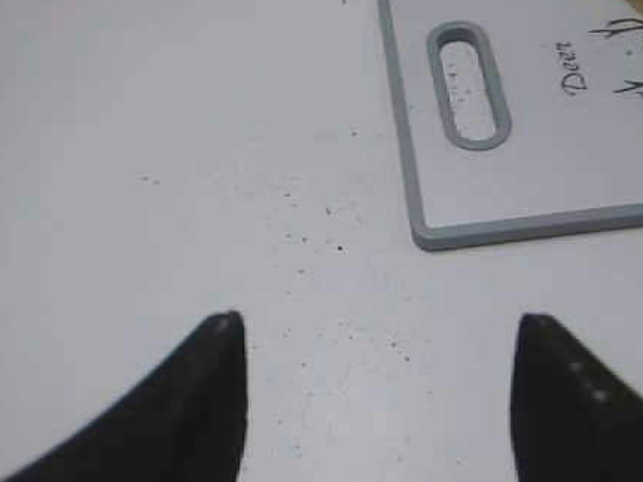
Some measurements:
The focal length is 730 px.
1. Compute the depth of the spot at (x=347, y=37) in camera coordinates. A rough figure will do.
49cm
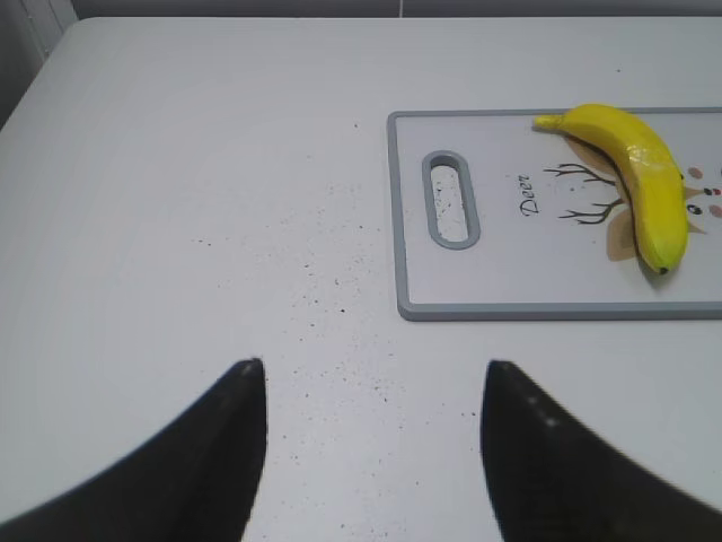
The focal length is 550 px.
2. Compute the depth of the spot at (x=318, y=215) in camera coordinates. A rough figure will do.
45cm
